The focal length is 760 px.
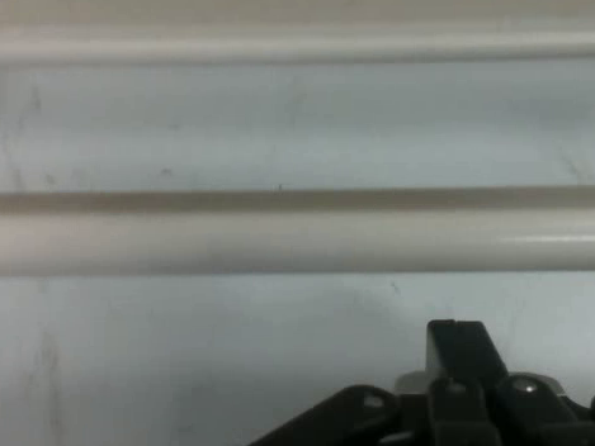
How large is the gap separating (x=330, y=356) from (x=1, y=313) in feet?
0.377

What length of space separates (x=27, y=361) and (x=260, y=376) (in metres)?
0.079

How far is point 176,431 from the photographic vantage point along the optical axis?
0.254 metres

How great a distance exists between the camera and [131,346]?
266 mm

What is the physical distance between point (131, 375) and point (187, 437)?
2.9 centimetres

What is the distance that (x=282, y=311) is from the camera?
267 millimetres

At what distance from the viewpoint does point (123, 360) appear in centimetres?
26.4

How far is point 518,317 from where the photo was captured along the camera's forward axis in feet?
0.861

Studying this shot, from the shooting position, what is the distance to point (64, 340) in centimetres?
26.8

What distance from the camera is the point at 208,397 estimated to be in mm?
258

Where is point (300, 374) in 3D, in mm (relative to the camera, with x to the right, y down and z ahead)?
(1, 51, 259)

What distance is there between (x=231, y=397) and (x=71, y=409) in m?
0.053

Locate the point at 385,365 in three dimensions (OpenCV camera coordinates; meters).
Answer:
(0.030, 0.048, 0.258)

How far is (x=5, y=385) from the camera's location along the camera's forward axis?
0.865 ft

